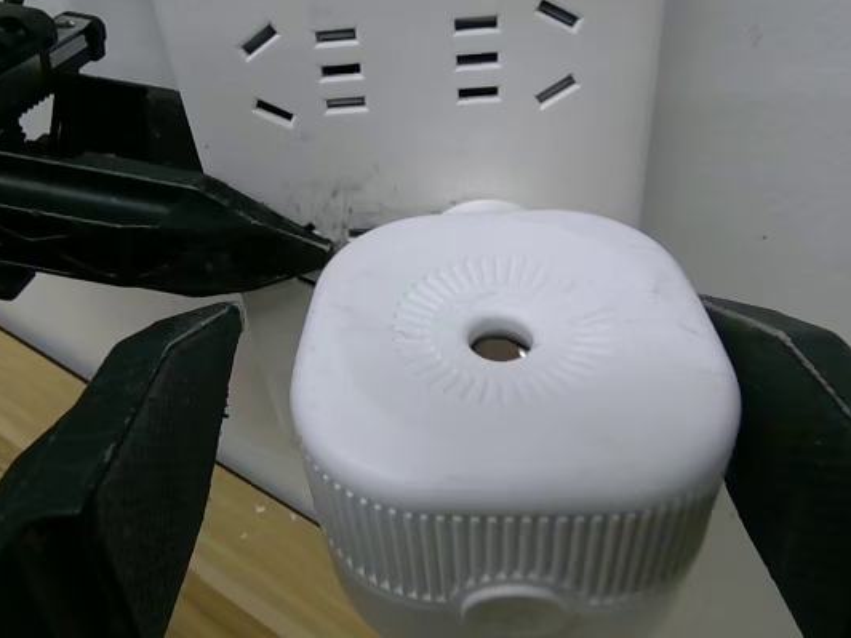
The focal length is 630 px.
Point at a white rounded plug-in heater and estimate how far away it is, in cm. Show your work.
Pixel: (517, 390)
Endpoints: (296, 424), (736, 424)
Size in the image = 736 - 296 = 440 px
Actual size: about 5.0 cm
Depth = focal length * actual size / size in the image = 630 * 5.0 / 440 = 7.2 cm
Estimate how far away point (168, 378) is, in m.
0.075
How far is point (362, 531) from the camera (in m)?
0.070
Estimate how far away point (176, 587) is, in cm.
7.3
